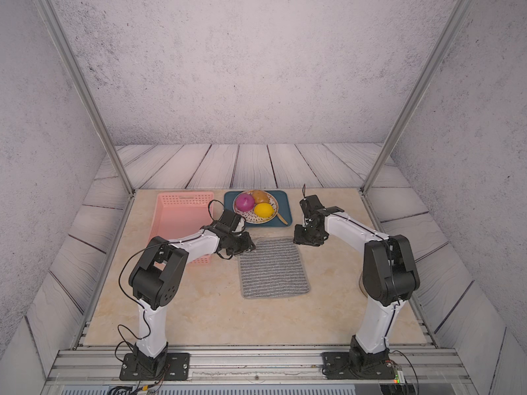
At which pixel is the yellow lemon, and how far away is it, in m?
(262, 210), 1.100 m
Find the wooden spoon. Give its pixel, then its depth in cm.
(279, 216), 112.5 cm
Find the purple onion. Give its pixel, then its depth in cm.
(244, 202), 109.5 cm
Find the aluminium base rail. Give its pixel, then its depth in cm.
(416, 366), 75.5 cm
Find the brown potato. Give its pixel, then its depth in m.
(260, 196), 1.138 m
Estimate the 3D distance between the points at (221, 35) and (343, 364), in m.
1.07
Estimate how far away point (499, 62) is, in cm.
63.0
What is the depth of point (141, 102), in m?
0.94
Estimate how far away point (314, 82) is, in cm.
89.1
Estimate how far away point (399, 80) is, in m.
0.88
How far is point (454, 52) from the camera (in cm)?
76.4
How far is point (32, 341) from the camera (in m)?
0.68
